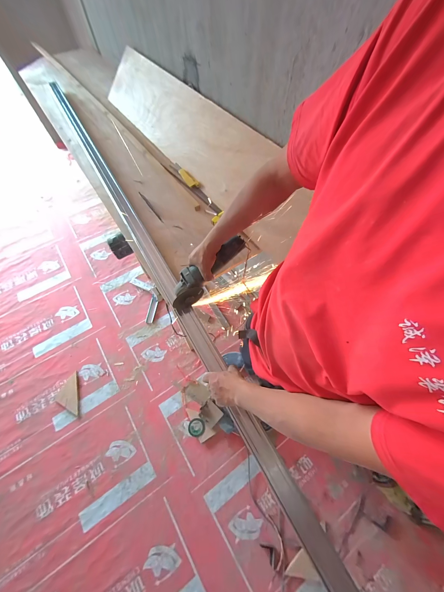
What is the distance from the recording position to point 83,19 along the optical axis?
4.636ft

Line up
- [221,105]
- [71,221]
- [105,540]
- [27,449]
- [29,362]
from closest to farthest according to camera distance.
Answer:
[221,105], [105,540], [27,449], [29,362], [71,221]

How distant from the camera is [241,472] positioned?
1145mm

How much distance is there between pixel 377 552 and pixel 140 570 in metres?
1.079

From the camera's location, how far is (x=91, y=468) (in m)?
1.137

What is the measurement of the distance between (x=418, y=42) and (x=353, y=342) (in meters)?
0.257

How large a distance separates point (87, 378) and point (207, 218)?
1220 millimetres

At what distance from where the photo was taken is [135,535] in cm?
102.7

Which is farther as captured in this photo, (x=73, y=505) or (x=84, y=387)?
(x=84, y=387)

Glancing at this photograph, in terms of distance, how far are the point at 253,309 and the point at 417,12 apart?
1.533 feet

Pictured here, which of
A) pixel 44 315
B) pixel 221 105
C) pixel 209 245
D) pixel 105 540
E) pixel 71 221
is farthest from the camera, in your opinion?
pixel 71 221

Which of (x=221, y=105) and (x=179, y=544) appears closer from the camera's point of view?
(x=221, y=105)

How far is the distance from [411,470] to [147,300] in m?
1.613

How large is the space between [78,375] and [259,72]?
1691 mm

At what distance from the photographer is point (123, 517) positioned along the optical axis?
1.057 meters

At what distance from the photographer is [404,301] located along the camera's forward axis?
18.7 cm

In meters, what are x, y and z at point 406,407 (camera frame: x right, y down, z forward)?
(0.171, 0.103, 0.203)

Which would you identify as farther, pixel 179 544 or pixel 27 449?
pixel 27 449

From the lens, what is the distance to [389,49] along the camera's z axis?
0.174 meters

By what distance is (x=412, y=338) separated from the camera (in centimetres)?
18.6

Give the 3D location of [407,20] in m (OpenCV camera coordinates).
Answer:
(0.137, -0.204, 0.162)

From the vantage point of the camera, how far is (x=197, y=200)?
3.000ft

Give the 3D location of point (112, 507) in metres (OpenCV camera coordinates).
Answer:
(-0.539, 1.039, 1.071)
